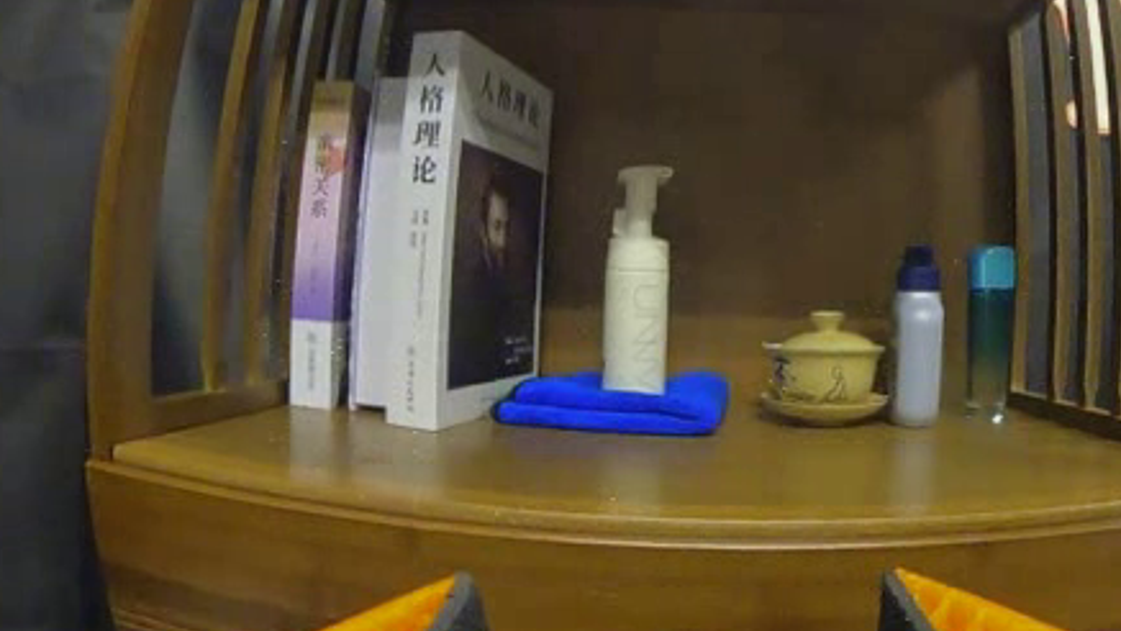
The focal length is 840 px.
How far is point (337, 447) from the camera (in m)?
0.384
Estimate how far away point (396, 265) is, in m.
0.478
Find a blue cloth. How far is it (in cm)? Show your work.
Pixel: (563, 398)
Opposite edges: (498, 402), (727, 402)
Size in the image = 727 - 498 = 229 px
True size ≈ 13.9 cm
Depth = focal length · true size / size in the image = 840 · 13.9 / 229 = 51.0 cm
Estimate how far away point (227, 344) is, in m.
0.426
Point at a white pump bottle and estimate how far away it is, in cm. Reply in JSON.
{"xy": [642, 257], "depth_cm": 56.2}
